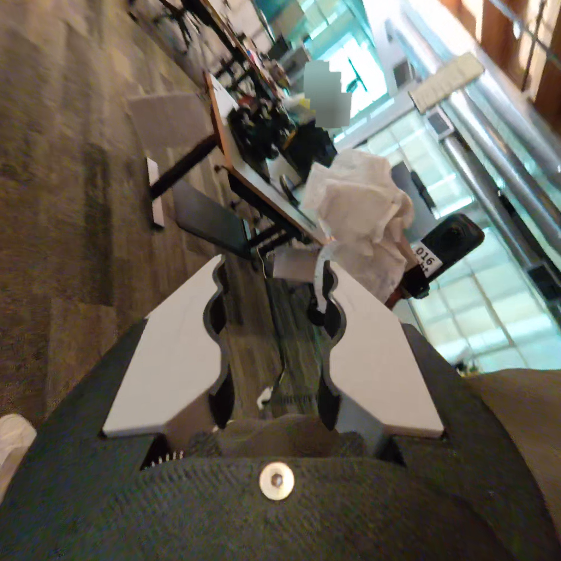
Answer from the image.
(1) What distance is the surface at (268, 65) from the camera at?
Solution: The depth is 372.3 cm.
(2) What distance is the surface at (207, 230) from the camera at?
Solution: The depth is 224.6 cm.
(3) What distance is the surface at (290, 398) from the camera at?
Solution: The depth is 221.8 cm.
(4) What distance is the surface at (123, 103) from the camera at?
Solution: The depth is 206.8 cm.
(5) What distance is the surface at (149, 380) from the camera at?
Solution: The depth is 7.2 cm.
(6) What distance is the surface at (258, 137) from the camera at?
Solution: The depth is 163.0 cm.
